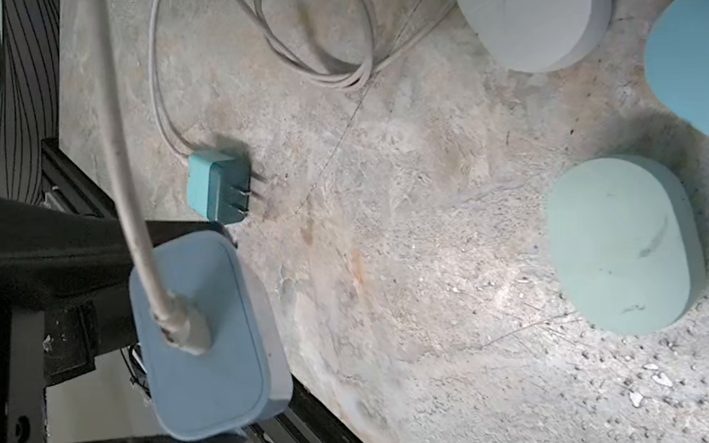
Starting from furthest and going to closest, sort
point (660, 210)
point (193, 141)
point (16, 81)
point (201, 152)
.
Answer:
point (16, 81) → point (193, 141) → point (201, 152) → point (660, 210)

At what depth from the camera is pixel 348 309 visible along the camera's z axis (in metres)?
0.341

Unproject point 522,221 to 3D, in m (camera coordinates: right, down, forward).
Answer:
(0.069, 0.000, 0.266)

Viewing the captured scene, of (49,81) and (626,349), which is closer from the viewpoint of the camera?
(626,349)

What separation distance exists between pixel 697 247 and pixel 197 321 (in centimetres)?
17.7

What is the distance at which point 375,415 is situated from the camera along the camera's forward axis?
33.9 centimetres

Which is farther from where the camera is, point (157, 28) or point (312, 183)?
point (157, 28)

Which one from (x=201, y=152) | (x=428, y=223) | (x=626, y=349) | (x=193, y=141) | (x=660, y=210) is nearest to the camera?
(x=660, y=210)

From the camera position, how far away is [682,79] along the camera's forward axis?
0.200 metres

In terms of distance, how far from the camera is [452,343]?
0.297m

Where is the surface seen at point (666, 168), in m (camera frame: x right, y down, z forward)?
(0.104, -0.017, 0.223)

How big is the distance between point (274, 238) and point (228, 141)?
0.078 m

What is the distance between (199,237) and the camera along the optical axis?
12.0cm

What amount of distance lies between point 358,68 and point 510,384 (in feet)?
0.549

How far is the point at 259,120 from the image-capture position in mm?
370

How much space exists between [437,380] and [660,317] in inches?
4.70

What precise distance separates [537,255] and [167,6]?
0.328 metres

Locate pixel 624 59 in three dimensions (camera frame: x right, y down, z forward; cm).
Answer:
(9.5, -5.6, 23.4)

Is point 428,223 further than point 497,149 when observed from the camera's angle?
Yes

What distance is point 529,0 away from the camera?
0.732ft

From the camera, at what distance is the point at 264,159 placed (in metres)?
0.373

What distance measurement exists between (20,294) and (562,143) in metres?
0.213

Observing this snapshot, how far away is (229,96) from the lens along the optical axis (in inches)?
15.21
